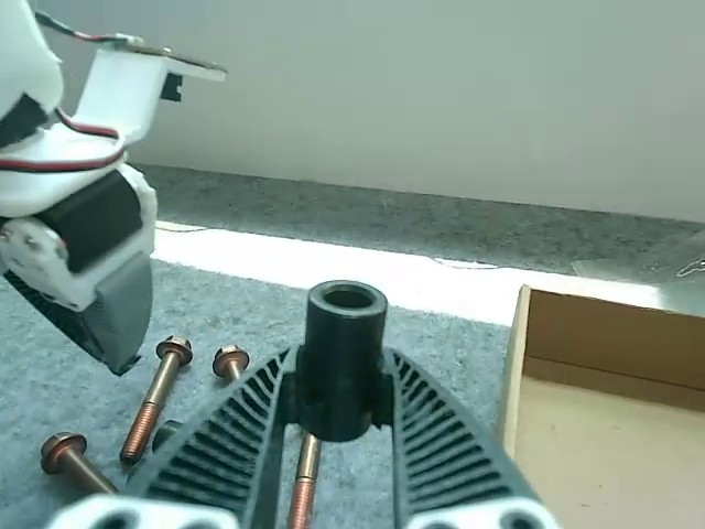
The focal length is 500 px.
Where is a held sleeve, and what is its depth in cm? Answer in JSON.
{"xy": [344, 331], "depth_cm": 10.9}
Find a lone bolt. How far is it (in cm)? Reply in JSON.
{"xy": [300, 485], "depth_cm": 22.2}
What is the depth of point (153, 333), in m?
0.317
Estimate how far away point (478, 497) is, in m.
0.079
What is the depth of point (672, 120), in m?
0.390
